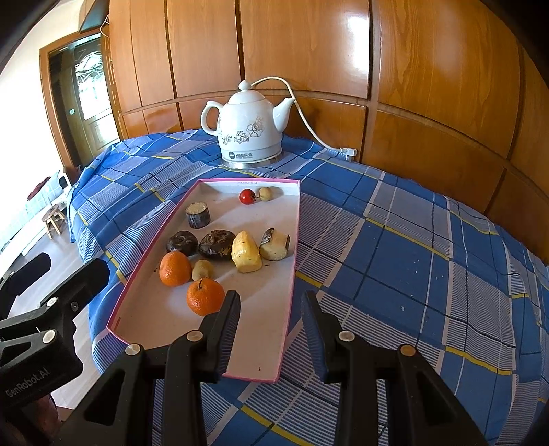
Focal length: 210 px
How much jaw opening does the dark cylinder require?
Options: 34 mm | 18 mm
34 mm
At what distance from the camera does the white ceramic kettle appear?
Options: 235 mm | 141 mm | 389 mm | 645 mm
389 mm
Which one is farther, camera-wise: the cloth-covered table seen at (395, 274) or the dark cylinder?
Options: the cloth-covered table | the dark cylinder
the dark cylinder
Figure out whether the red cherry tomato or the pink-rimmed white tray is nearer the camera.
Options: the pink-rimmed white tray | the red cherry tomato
the pink-rimmed white tray
